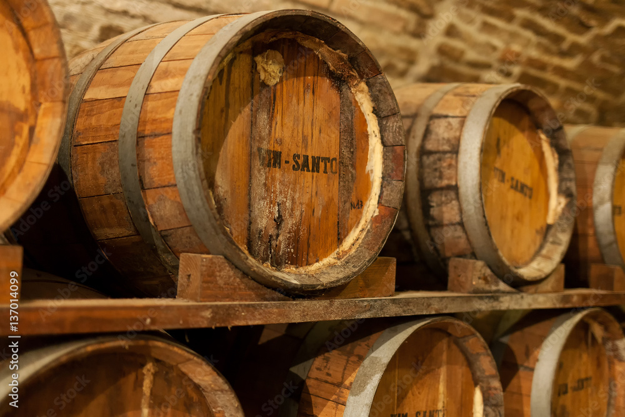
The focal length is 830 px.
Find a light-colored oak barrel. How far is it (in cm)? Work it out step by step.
Position in the image: (237, 147)
Endpoints: (67, 135), (404, 165)
Span in pixels = √((404 − 67)² + (165 − 135)²) = 338 px
Physical span ≈ 60.0 cm
Distance = focal length × physical span / span in pixels = 830 × 60.0 / 338 = 147.3 cm
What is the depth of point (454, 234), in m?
1.853
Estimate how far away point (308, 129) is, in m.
1.558
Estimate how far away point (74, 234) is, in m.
1.507
